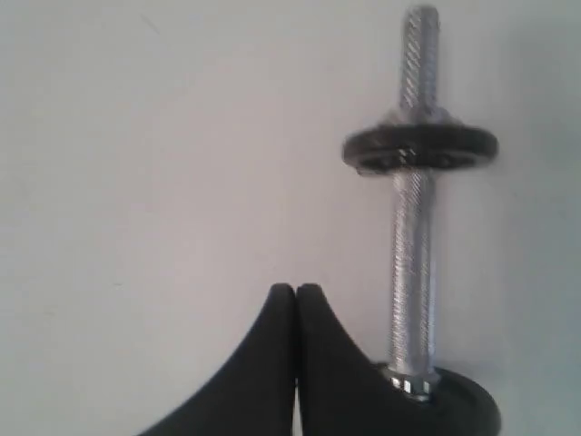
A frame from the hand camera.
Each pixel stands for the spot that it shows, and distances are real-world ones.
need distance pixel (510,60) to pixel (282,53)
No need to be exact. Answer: 18 cm.
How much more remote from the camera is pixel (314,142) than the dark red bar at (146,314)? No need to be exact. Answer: Not in the image.
